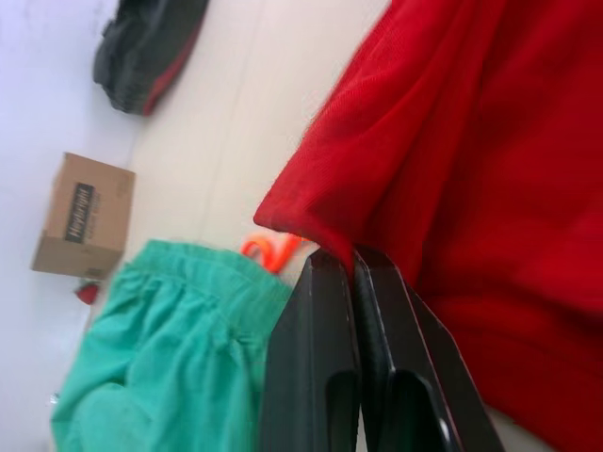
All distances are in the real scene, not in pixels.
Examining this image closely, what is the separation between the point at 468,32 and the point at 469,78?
0.015 metres

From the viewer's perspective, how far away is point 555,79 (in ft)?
0.307

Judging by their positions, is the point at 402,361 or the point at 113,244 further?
the point at 113,244

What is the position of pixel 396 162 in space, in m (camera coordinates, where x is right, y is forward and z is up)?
(0.024, 0.096, 0.016)

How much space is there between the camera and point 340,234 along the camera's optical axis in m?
0.086

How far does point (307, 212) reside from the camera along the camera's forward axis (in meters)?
0.086

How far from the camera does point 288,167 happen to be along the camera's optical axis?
0.106 metres

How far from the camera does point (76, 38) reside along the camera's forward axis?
709mm

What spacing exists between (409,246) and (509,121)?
0.042m

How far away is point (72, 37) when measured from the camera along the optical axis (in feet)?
2.315

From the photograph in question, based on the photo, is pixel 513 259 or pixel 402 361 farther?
pixel 513 259

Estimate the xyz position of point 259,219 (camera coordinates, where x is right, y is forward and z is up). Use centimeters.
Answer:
(-1.3, 11.1, 0.2)

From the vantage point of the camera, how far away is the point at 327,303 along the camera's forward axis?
0.063 m

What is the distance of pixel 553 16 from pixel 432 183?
0.181 ft

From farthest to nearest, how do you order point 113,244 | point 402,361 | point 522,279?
point 113,244, point 522,279, point 402,361

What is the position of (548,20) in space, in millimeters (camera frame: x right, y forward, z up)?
(66, 97, 55)

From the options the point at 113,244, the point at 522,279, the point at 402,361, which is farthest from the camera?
the point at 113,244

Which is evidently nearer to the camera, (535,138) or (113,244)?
(535,138)

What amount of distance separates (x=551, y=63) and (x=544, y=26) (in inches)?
0.44

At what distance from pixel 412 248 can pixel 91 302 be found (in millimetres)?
782

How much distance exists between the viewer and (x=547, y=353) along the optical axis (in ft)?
0.252

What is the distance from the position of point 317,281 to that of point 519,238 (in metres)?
0.051

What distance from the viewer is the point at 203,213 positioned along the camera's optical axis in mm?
308
